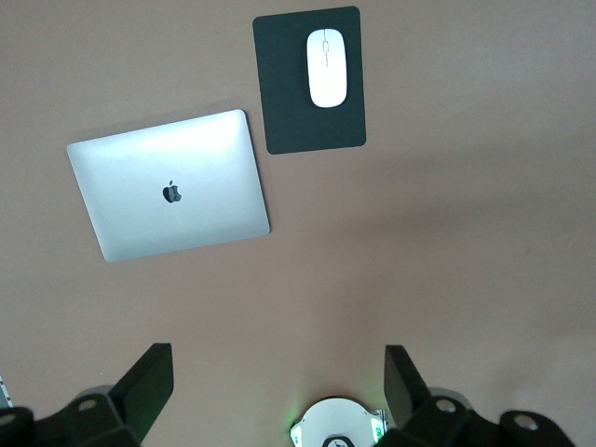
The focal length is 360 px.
Comparing the mouse at pixel (x=327, y=68) with point (x=229, y=290), the object at greater depth is point (x=229, y=290).
Comparing point (x=372, y=419) with point (x=450, y=212), the object at greater depth is point (x=372, y=419).
Comparing point (x=273, y=400) with point (x=440, y=188), the object at greater depth is point (x=273, y=400).
Seen from the camera, point (x=115, y=93) lies at a depth of 575 millimetres.
The camera sees point (x=83, y=69) at a depth of 566 millimetres.
